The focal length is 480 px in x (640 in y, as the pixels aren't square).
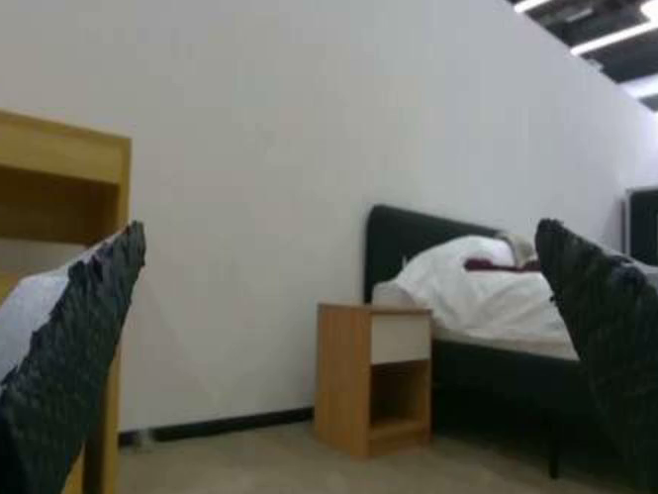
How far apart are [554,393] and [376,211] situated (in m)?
1.10

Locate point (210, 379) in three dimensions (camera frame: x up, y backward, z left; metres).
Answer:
(-0.413, -1.992, 0.494)

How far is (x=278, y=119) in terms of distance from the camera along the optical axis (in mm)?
2210

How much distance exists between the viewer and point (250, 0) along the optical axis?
2108 mm

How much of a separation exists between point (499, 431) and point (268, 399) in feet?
3.61

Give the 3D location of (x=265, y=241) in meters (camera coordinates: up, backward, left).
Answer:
(0.020, -2.168, 0.286)

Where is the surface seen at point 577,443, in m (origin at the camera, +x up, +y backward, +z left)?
(-0.640, -2.165, -1.077)

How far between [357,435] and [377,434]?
0.09 metres

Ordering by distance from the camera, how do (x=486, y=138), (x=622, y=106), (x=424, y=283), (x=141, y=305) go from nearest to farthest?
(x=141, y=305)
(x=424, y=283)
(x=486, y=138)
(x=622, y=106)

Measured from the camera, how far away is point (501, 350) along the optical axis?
195.6cm

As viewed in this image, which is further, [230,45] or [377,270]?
[377,270]

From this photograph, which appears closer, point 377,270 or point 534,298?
point 534,298

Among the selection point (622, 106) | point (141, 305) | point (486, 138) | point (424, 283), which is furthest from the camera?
point (622, 106)

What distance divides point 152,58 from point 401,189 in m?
1.43

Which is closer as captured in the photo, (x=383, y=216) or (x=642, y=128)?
(x=383, y=216)

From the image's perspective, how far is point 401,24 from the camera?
2719 millimetres

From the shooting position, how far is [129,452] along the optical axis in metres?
1.71

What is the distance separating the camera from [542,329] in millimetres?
1834

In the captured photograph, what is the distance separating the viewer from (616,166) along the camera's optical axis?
14.156ft

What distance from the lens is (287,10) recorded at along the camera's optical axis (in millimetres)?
2236

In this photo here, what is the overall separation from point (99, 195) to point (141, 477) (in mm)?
681

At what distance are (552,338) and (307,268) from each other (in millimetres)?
1062

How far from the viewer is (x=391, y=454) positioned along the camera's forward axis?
193.4cm
